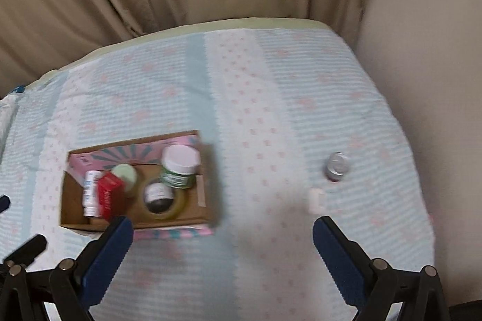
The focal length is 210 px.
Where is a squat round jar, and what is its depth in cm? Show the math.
Pixel: (179, 159)
Opposite edges: (176, 187), (183, 145)
Size in the image = √((183 - 176)² + (187 - 145)²) = 43 px
True size ≈ 7.8 cm
Depth = focal length · true size / size in the image = 210 · 7.8 / 43 = 38.1 cm
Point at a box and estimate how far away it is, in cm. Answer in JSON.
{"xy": [195, 212], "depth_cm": 39.0}
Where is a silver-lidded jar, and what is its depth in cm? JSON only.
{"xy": [337, 165], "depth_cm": 37.3}
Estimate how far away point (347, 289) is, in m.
0.07
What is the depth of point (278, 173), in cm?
41.8
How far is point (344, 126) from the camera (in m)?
0.44
